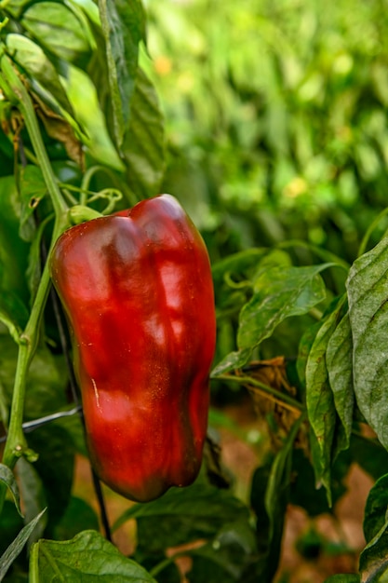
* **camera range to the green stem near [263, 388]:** 62 cm
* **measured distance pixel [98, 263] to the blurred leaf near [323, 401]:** 12 cm
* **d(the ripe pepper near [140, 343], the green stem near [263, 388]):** 12 cm
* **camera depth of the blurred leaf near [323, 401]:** 53 cm
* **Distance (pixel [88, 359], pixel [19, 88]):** 15 cm
